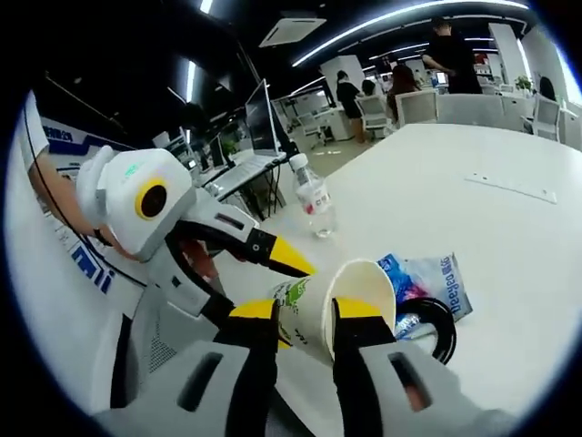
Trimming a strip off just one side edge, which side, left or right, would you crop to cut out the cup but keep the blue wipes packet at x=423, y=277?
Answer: Left
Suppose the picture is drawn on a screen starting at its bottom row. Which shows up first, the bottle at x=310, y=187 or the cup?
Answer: The cup
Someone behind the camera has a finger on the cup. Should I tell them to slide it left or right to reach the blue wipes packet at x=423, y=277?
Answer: Right
